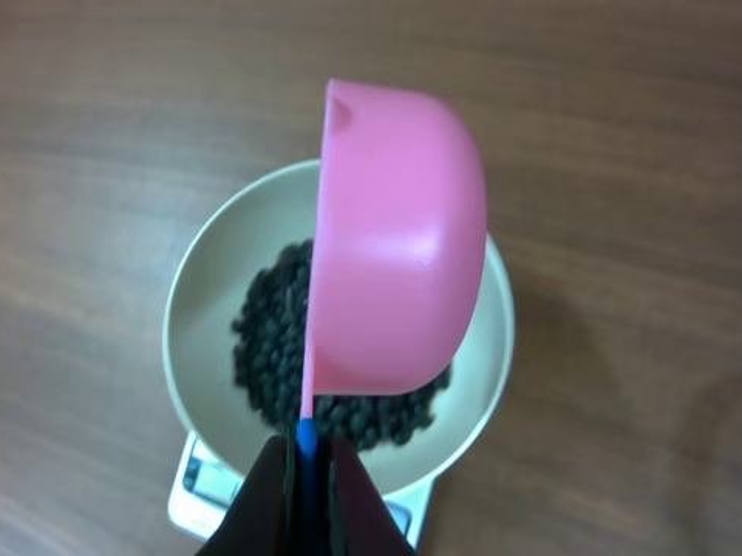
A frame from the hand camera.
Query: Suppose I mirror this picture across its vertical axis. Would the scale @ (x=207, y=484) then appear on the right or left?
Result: right
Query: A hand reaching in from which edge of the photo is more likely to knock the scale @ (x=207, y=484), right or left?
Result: left
